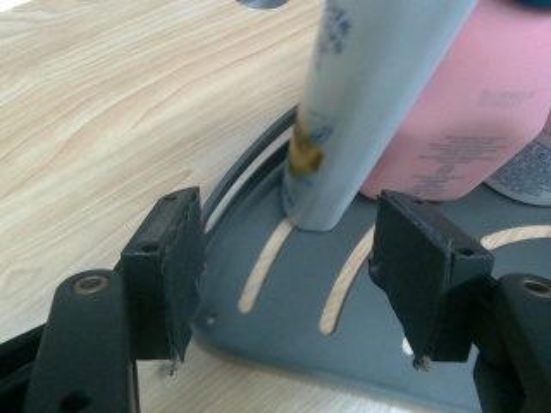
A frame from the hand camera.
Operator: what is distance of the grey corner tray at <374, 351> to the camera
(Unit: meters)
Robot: 0.178
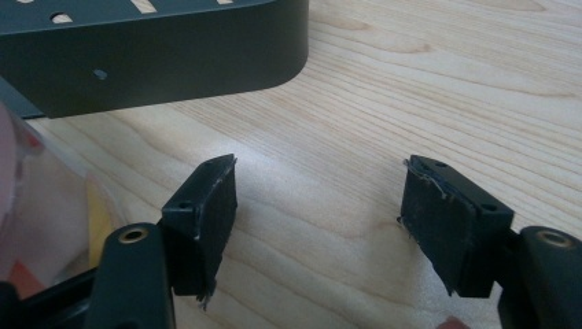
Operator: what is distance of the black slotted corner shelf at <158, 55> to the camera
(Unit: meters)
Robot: 0.109
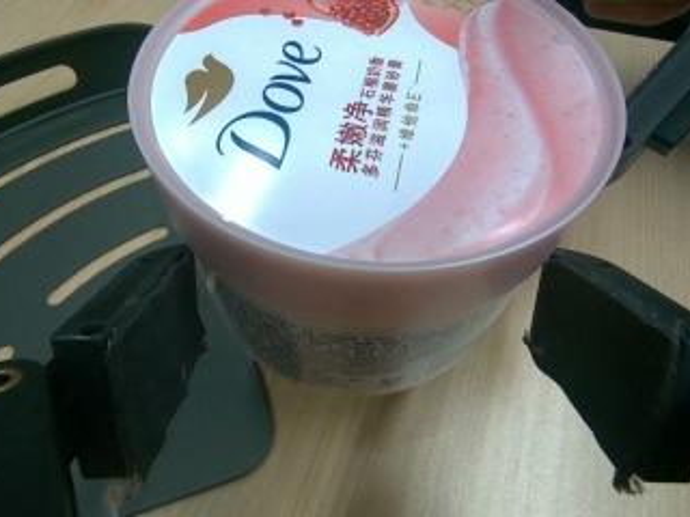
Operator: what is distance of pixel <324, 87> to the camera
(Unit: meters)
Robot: 0.080
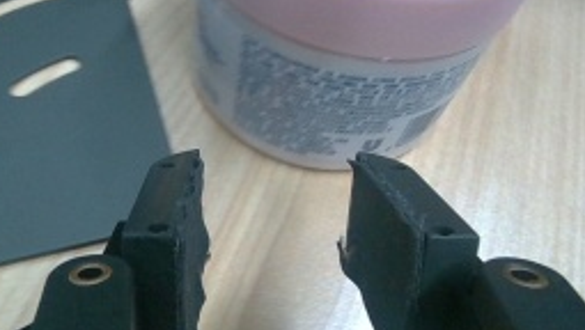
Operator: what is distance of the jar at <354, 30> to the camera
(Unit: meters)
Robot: 0.114
